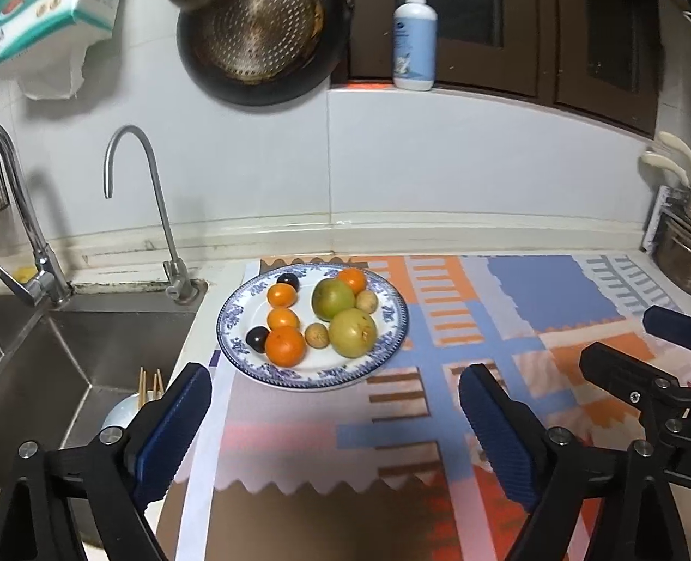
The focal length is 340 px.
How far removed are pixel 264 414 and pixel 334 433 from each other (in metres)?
0.07

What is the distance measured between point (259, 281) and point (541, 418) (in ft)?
1.24

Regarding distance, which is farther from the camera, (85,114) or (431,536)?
(85,114)

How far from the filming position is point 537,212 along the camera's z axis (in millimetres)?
522

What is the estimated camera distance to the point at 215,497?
0.21m

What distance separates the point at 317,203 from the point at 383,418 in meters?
0.33

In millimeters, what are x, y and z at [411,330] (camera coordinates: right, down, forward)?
(77, 58, 379)

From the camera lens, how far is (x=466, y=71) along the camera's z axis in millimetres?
444

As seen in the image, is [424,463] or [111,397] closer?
[424,463]

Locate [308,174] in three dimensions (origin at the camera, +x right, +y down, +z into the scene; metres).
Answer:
(-0.054, -0.154, 0.466)

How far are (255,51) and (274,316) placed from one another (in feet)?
1.04

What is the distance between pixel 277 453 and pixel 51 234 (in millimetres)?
616

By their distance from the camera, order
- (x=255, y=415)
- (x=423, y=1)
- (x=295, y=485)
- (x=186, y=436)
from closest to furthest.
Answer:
1. (x=186, y=436)
2. (x=295, y=485)
3. (x=255, y=415)
4. (x=423, y=1)

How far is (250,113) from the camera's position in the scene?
1.337 feet

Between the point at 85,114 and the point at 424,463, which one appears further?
the point at 85,114

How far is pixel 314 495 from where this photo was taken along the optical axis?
220mm

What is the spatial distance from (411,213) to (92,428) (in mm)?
680

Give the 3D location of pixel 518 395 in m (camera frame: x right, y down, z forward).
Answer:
(0.175, 0.116, 0.291)

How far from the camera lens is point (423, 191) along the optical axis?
493mm

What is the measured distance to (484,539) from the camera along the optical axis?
0.18 meters

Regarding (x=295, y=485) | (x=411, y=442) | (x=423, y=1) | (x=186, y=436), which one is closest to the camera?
(x=186, y=436)

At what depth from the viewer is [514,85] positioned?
0.45 meters

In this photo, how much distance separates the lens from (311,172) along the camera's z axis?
1.527 ft
